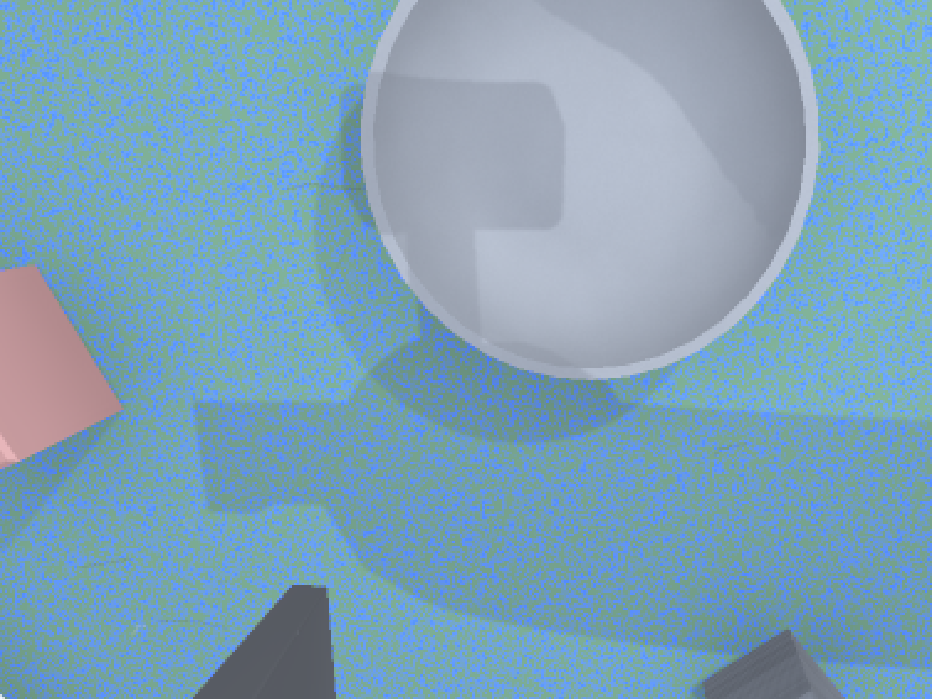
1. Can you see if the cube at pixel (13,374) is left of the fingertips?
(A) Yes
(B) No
(A)
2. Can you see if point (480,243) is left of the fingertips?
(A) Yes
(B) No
(A)
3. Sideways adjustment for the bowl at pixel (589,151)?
left 0.7 centimeters
